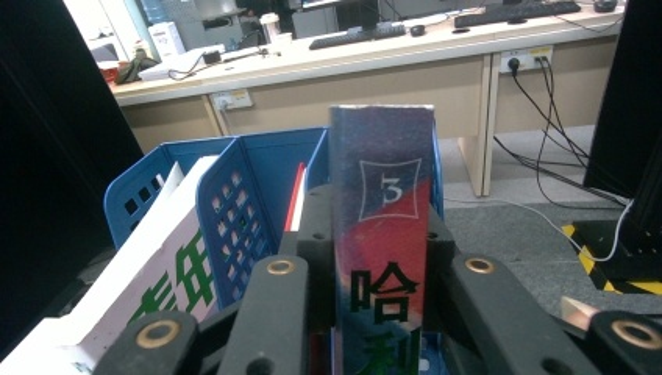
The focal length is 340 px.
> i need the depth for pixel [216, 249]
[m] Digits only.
0.258
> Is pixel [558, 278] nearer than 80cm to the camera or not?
no
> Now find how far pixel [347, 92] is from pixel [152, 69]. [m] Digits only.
1.011
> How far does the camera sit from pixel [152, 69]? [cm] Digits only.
167.9
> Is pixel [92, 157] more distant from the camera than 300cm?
no
